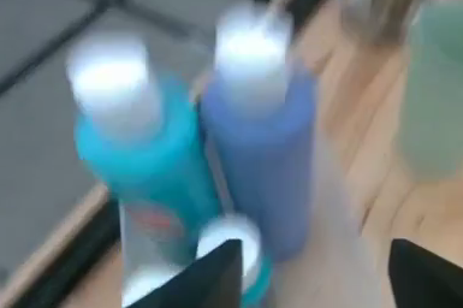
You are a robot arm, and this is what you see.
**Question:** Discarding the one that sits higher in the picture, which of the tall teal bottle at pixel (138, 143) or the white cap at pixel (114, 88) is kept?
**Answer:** the tall teal bottle

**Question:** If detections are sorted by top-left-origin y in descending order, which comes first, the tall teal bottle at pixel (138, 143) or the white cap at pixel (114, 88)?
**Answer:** the tall teal bottle

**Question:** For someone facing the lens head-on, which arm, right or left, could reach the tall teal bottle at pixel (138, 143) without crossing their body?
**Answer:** right

